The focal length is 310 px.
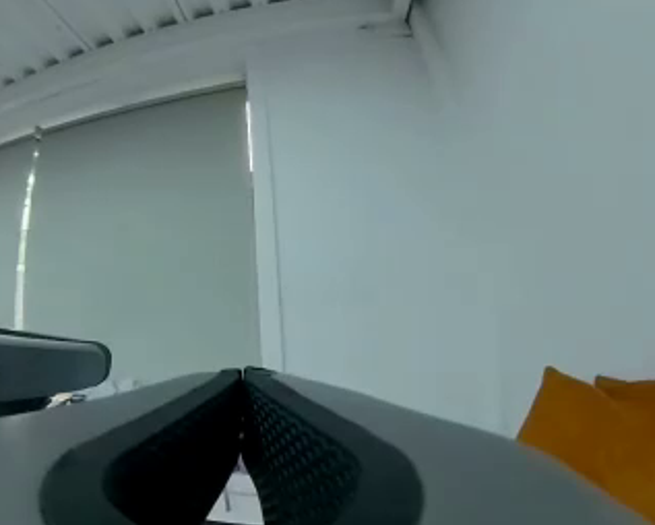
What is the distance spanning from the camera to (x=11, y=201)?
1520 millimetres

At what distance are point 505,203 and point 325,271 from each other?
2.738 feet

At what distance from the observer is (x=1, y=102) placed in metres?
1.36

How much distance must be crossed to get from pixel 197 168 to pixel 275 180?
0.51m

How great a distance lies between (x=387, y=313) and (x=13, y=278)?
2.39 m

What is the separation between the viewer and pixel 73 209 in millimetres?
1543

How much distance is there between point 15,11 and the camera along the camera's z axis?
2.918ft

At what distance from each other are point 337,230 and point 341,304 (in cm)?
34.2

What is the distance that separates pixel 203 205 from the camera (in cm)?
157.8

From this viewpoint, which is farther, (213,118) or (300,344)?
(213,118)

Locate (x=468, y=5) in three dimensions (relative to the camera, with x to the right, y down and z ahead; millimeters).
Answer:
(733, -1153, 1164)

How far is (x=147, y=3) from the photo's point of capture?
126.0 centimetres

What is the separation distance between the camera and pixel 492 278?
144.9cm

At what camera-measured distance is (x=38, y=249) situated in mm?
1501

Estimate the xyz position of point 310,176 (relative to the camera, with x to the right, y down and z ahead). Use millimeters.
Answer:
(-73, -423, 1506)

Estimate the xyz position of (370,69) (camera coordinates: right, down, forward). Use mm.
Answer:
(295, -1091, 1609)

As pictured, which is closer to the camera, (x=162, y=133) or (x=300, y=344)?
(x=300, y=344)

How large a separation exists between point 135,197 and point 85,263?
0.52 metres

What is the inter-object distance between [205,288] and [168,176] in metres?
0.71

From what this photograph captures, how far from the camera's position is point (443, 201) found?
1505 millimetres
